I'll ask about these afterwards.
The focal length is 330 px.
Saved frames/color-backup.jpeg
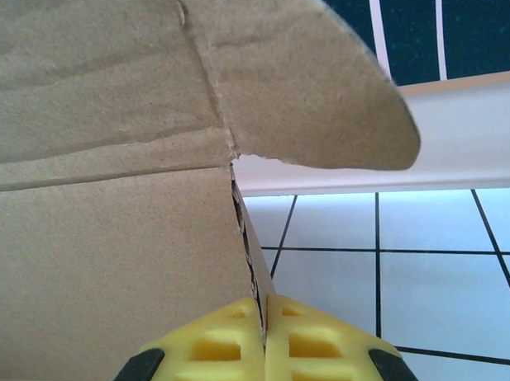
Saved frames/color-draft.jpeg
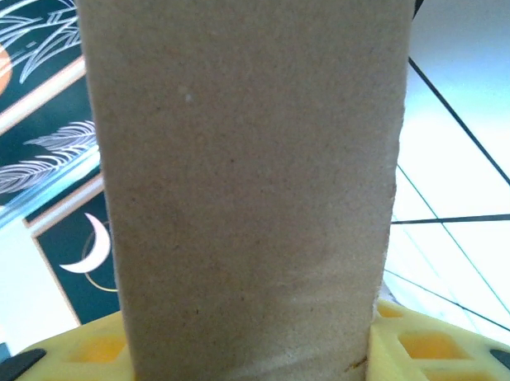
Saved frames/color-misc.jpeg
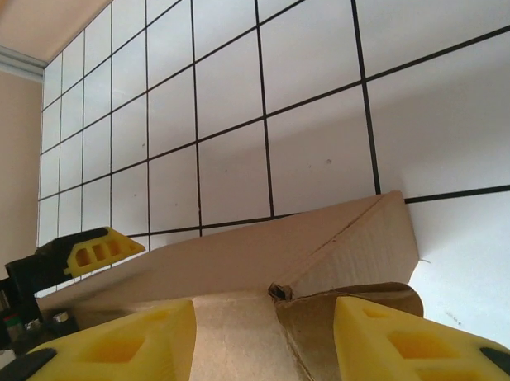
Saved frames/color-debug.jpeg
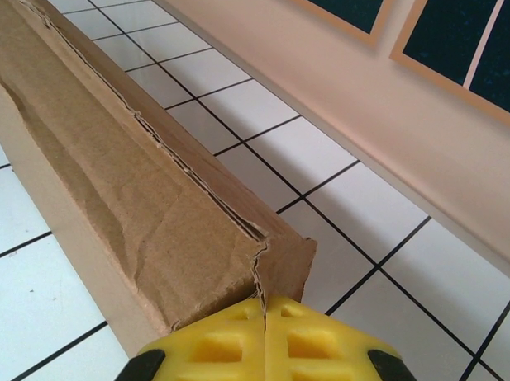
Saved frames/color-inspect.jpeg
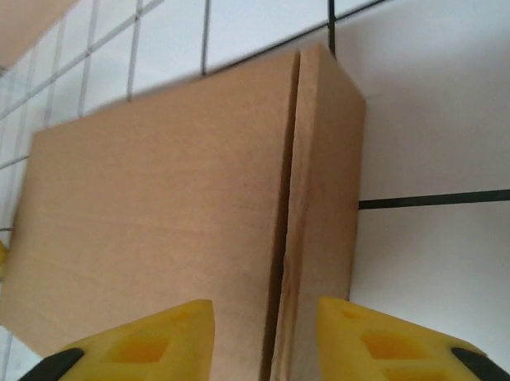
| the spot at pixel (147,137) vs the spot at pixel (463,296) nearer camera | spot at pixel (463,296) |
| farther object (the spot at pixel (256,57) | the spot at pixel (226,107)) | spot at pixel (256,57) |
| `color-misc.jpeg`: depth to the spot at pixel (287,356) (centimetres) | 10.2 |
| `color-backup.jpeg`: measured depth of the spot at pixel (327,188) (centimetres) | 42.6 |
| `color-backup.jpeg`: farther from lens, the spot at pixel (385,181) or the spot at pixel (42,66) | spot at pixel (385,181) |
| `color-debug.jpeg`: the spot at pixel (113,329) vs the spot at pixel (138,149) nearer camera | spot at pixel (138,149) |
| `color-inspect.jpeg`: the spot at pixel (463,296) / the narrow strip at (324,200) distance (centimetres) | 6.1 |
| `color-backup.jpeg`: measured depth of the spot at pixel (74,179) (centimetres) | 8.9 |
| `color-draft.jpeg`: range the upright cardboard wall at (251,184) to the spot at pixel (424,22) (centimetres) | 12.1 |
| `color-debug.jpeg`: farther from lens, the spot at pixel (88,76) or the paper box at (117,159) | spot at pixel (88,76) |
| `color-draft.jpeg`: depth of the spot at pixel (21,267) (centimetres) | 88.8 |
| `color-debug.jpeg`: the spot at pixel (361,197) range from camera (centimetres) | 35.0 |
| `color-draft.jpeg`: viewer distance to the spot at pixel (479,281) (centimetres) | 23.4 |
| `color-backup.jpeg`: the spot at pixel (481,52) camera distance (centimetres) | 31.7 |
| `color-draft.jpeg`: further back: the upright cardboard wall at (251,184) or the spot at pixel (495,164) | spot at pixel (495,164) |
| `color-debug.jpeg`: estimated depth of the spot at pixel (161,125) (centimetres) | 14.0 |
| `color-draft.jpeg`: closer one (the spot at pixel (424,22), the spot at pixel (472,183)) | spot at pixel (424,22) |
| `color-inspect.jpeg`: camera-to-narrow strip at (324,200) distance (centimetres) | 12.0 |
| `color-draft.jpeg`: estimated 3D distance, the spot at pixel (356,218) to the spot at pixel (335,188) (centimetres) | 0.8 |
